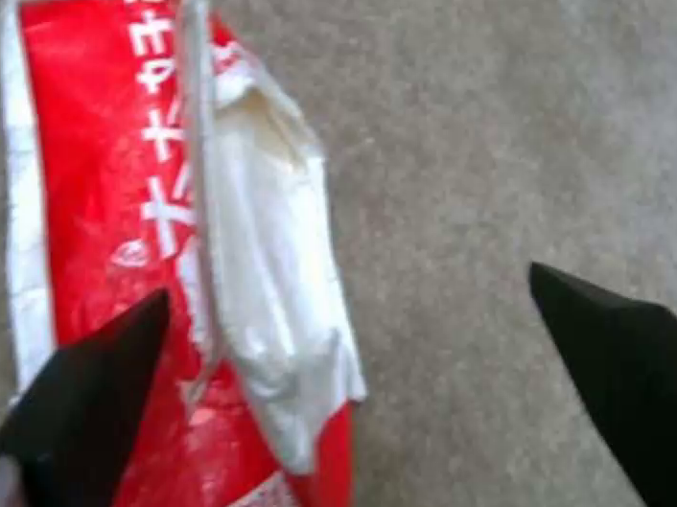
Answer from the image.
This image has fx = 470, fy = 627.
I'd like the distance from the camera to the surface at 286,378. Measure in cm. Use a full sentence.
The z-distance from the camera to the surface at 286,378 is 12.1cm.
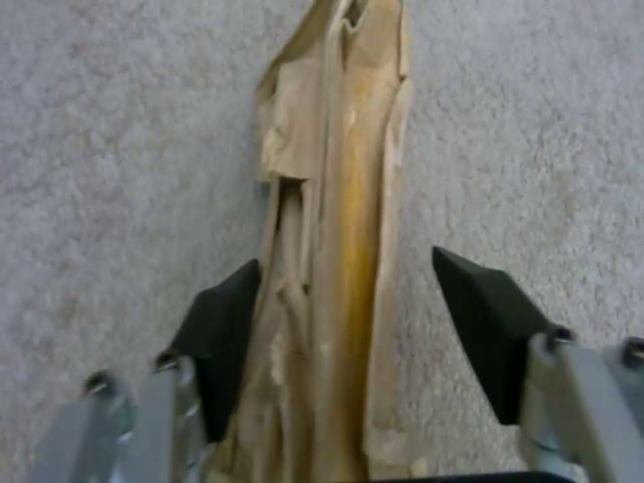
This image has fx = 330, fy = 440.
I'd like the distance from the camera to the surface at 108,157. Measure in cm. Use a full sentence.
The z-distance from the camera to the surface at 108,157 is 13.9cm.
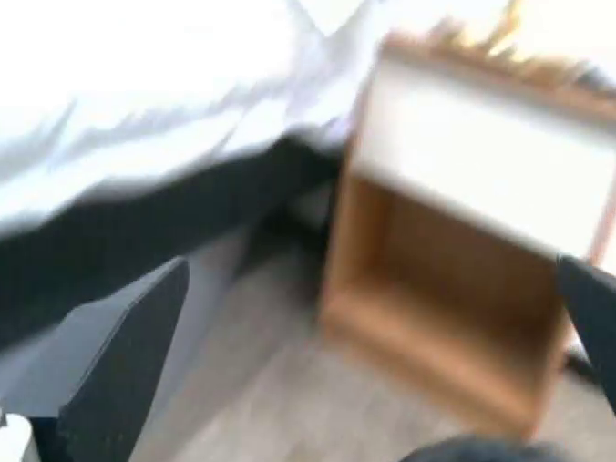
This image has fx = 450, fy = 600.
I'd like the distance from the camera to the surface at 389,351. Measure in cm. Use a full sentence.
The z-distance from the camera to the surface at 389,351 is 67.5cm.
